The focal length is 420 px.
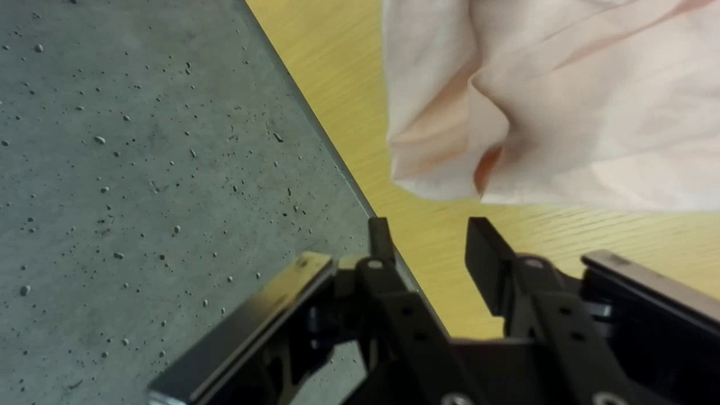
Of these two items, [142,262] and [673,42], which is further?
[142,262]

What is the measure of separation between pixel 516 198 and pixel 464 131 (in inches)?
1.64

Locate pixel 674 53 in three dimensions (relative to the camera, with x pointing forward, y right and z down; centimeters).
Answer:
(15.6, 11.5, -5.5)

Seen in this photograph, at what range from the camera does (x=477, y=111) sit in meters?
0.19

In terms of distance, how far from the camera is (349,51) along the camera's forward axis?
0.37m

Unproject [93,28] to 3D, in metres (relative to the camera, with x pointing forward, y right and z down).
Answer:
(0.268, -0.170, -0.111)

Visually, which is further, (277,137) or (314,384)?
(277,137)

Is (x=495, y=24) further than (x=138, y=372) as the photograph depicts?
No

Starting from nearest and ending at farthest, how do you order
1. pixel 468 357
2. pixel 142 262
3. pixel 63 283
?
1. pixel 468 357
2. pixel 63 283
3. pixel 142 262

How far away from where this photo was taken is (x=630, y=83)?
164mm

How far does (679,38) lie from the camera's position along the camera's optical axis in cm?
15.4

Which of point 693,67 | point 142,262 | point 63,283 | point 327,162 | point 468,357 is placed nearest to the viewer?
point 468,357

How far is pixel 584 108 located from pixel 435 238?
26.7cm

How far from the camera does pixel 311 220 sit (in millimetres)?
373

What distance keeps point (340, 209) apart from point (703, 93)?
297 mm

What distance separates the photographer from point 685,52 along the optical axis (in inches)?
6.08

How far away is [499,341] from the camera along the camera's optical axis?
98 millimetres

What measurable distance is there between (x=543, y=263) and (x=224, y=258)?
0.22 meters

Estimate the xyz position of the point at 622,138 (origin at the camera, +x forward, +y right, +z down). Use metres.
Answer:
(0.172, 0.107, -0.026)

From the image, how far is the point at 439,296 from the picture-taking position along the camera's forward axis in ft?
1.53

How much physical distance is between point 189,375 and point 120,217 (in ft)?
0.63

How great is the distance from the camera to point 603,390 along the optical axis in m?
0.07

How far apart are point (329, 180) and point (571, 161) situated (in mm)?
258
